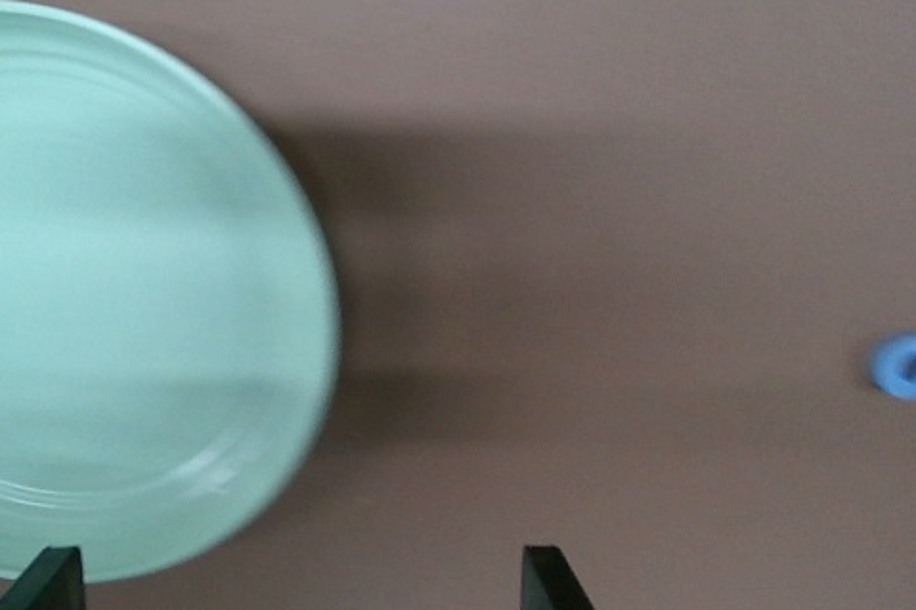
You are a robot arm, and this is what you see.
In this image, how far are the gripper's fingertips from the green plate @ (115,444)? Measure in millimetres.
Answer: 131 mm
